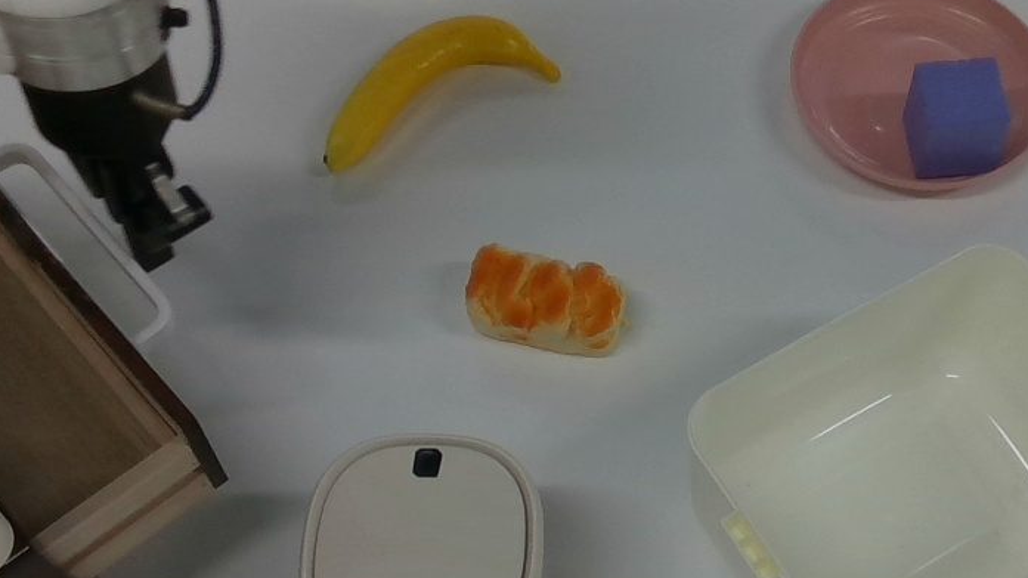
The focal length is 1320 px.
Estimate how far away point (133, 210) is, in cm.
74.9
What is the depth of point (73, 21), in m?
0.60
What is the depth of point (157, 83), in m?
0.67
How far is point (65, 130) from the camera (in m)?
0.67
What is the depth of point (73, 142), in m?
0.67
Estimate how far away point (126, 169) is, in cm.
70.7
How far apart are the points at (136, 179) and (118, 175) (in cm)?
1.7
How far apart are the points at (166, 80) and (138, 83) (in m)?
0.02
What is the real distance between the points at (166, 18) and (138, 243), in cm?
17.8
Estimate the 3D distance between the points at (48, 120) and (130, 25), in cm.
8.3
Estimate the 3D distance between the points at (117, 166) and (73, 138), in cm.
4.5
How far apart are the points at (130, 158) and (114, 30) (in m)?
0.09
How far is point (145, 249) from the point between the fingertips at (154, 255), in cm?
2.1
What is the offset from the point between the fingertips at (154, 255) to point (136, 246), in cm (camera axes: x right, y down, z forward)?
-0.2, -0.3, -2.4
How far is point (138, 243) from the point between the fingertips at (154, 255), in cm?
2.9
